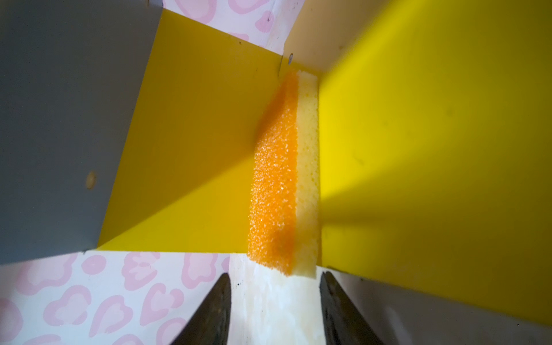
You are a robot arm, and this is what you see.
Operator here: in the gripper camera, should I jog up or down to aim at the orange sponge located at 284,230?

Up.

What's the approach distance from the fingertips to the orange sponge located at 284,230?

Approx. 1.7 centimeters.

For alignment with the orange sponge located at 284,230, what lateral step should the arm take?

0.7 centimeters to the right.

